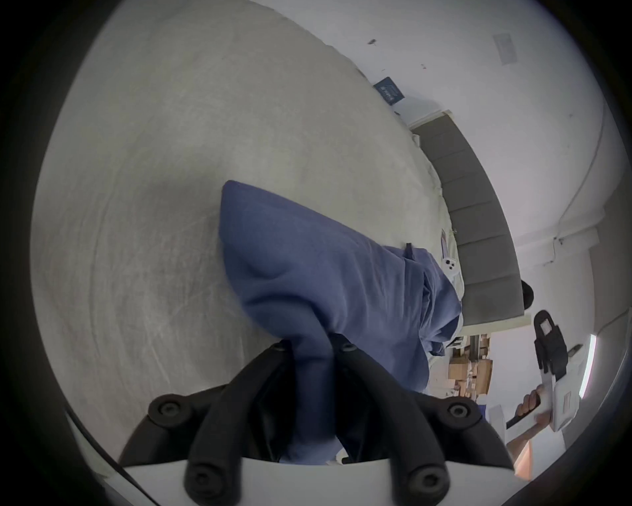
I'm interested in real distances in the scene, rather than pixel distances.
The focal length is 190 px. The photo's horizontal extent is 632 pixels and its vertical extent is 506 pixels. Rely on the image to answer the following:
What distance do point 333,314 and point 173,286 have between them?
0.286 feet

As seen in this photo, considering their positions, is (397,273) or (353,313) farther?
(397,273)

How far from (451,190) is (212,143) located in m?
0.94

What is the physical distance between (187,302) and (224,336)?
2.5 centimetres

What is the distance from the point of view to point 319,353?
0.269 ft

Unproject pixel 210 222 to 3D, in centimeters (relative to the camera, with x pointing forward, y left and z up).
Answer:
(8.9, 5.6, 1.6)

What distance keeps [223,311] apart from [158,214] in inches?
2.33

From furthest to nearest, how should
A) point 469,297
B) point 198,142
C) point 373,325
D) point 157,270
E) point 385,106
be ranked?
point 385,106
point 469,297
point 373,325
point 198,142
point 157,270

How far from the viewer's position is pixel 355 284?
12.7 cm

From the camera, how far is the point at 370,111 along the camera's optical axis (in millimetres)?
356

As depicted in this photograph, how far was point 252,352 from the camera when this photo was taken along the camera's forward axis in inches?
3.58

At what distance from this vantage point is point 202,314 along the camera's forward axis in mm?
77

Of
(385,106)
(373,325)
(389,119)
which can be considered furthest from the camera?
(385,106)

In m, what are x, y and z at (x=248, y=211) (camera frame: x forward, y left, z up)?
(0.090, 0.034, 0.021)

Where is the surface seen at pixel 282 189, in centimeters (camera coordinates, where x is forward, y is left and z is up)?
(13.0, 2.4, 4.6)

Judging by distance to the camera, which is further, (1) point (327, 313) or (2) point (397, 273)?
(2) point (397, 273)

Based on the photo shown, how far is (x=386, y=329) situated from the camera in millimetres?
153

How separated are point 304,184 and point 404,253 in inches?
6.96

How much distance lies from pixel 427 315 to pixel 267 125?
0.28 m

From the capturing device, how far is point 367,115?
32.6 cm

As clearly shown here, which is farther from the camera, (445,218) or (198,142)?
(445,218)

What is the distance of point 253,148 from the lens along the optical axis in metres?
0.12

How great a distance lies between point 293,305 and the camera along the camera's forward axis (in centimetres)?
9.4
